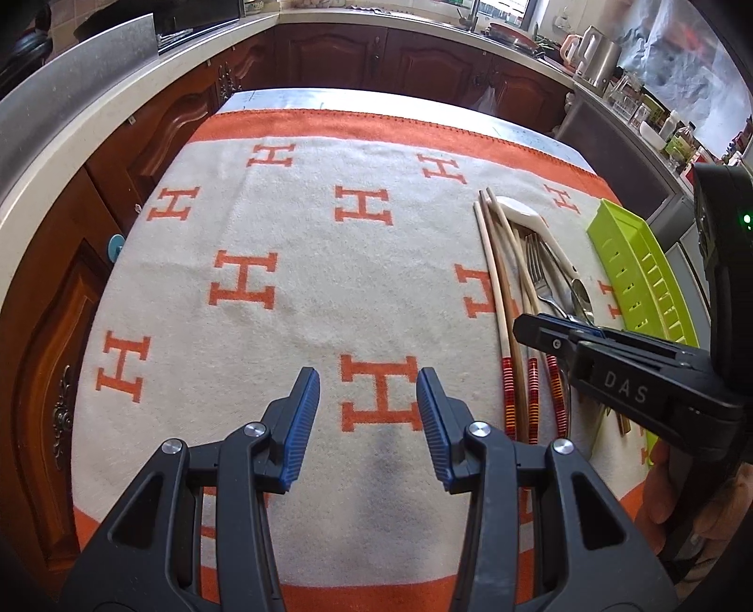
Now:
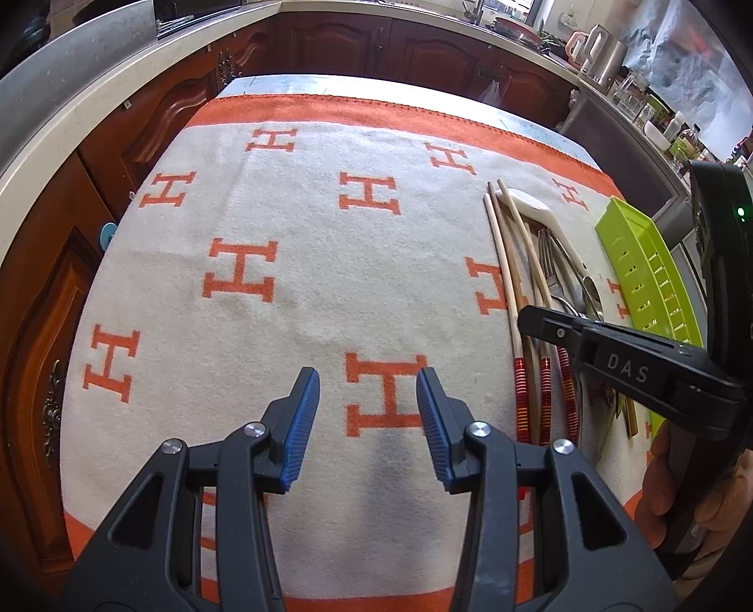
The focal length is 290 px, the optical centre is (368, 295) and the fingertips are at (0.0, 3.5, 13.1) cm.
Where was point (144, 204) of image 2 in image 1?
[151, 218]
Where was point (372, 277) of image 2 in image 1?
[365, 284]
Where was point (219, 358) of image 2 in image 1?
[224, 360]
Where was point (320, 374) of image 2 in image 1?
[320, 374]
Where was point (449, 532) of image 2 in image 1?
[439, 523]
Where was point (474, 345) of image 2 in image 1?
[461, 346]
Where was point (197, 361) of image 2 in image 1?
[204, 363]
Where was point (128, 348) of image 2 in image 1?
[139, 352]
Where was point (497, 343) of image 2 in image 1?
[484, 344]
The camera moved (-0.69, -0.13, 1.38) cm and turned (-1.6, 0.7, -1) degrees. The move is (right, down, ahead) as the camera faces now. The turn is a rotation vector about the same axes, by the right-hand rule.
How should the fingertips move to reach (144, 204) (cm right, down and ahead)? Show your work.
Match in image 1: (151, 218)
Lens distortion: too large to triangulate
Depth ~ 18.1 cm
Right of the camera ~ -19.0 cm
Down from the camera ~ -7.7 cm
From the fingertips = (right, down, depth) - fingertips = (-19.0, -7.7, 18.1) - (0.0, 3.5, 13.1) = (-19.0, -11.2, 5.0) cm
Is that point where the fingertips would close? no
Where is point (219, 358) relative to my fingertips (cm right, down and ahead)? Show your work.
Match in image 1: (224, 360)
Lens distortion: too large to triangulate
Depth ~ 14.0 cm
Right of the camera ~ -8.1 cm
Down from the camera ~ 3.4 cm
From the fingertips = (right, down, depth) - fingertips = (-8.1, 3.4, 14.0) - (0.0, 3.5, 13.1) = (-8.1, -0.1, 0.9) cm
Is that point where the fingertips would close? no
